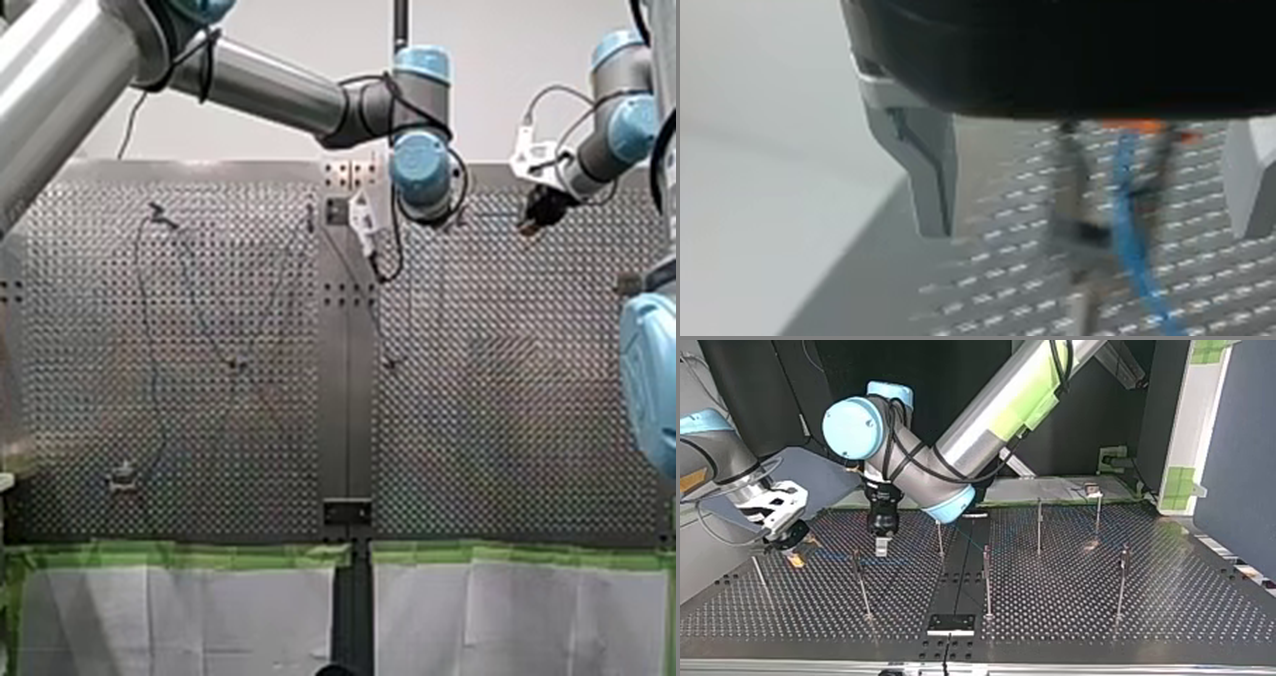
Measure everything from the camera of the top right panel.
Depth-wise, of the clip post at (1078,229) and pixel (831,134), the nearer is the clip post at (1078,229).
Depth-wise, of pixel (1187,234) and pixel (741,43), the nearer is pixel (1187,234).
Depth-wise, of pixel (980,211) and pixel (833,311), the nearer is pixel (833,311).
